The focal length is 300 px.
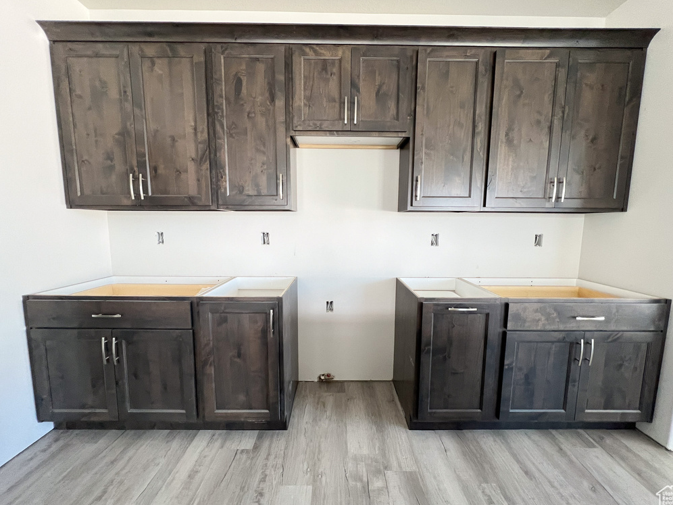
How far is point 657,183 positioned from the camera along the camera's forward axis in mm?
1856

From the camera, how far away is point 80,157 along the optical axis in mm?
2005

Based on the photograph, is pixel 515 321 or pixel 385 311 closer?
pixel 515 321

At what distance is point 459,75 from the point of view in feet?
6.32

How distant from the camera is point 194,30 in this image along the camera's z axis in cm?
188

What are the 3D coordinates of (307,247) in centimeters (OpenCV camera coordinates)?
(-23, -4, 248)

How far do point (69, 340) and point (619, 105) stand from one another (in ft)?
12.5

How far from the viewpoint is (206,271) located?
8.21ft

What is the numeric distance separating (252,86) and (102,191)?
1.23 m

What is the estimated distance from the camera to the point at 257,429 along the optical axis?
1994 millimetres

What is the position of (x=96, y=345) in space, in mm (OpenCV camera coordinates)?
(-1491, 580, 1877)

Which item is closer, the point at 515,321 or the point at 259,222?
the point at 515,321

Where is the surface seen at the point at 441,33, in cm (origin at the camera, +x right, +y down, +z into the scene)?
(66, -137, 188)

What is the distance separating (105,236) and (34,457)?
58.4 inches

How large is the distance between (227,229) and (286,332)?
1018 millimetres

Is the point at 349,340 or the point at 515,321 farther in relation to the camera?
the point at 349,340

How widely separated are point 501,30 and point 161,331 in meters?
2.83

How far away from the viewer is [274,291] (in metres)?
2.43

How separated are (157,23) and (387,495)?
2983 mm

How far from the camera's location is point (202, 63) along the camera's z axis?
1921 mm

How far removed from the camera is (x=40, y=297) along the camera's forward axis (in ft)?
6.00
